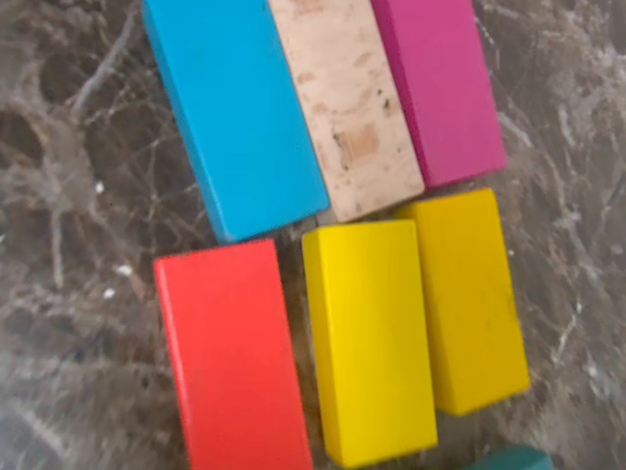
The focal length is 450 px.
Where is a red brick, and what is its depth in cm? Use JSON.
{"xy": [231, 378], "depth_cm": 11.1}
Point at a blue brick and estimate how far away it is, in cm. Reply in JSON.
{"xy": [231, 105], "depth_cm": 11.2}
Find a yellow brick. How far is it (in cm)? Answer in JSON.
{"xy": [367, 343], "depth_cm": 12.3}
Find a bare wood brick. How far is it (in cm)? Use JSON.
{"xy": [345, 98], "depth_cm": 12.3}
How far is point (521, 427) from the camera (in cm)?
15.8
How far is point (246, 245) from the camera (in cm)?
11.3
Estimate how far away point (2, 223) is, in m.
0.109
